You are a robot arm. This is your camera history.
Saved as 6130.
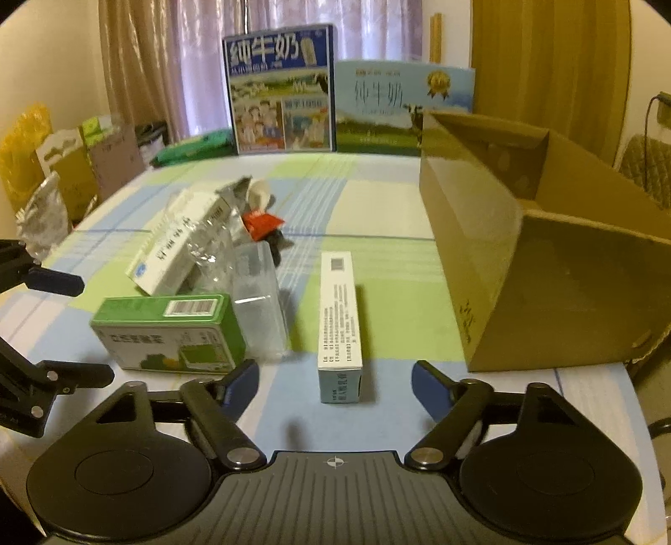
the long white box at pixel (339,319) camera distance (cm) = 21
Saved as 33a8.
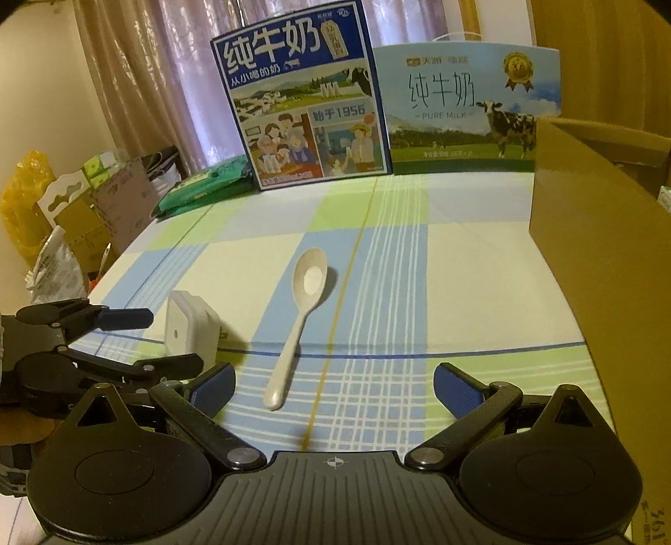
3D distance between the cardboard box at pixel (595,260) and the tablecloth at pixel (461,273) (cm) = 13
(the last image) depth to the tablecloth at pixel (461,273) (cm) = 27
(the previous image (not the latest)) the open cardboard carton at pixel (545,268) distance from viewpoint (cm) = 15
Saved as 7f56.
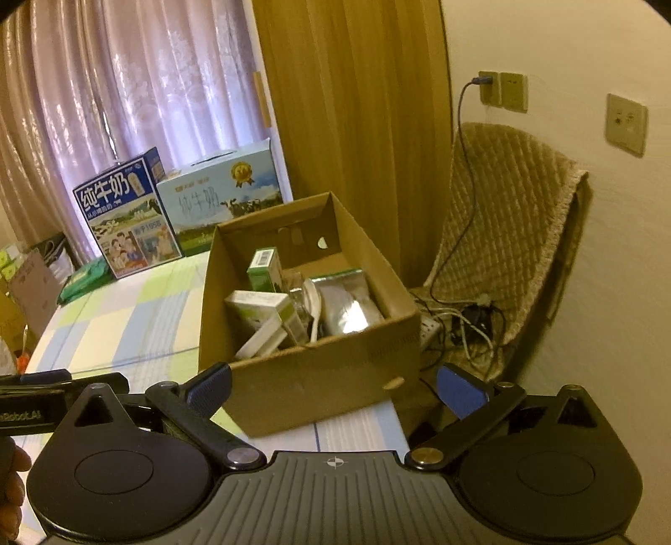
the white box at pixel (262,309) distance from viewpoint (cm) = 38
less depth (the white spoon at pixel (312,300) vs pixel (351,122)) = white spoon at pixel (312,300)
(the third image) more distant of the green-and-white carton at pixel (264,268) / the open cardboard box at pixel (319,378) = green-and-white carton
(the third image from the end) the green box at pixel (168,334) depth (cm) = 19
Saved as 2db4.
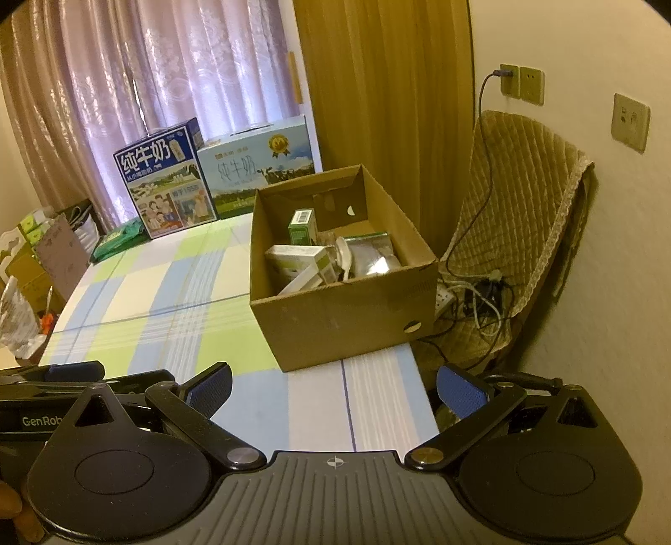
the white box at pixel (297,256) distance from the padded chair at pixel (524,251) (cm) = 56
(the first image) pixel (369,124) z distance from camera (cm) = 56
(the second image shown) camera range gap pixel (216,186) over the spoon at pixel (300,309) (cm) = 22
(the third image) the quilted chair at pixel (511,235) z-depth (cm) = 61
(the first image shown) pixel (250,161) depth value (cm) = 60
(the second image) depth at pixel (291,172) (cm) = 48
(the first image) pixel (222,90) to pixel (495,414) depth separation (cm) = 123
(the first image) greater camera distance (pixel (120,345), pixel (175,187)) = pixel (175,187)
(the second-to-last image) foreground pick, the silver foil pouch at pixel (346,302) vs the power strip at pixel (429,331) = silver foil pouch
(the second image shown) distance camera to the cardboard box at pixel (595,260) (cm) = 16
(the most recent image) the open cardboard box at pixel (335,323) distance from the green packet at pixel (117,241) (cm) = 76
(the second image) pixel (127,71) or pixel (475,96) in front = pixel (475,96)
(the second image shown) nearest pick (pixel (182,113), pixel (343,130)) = pixel (343,130)
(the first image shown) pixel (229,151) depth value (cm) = 64
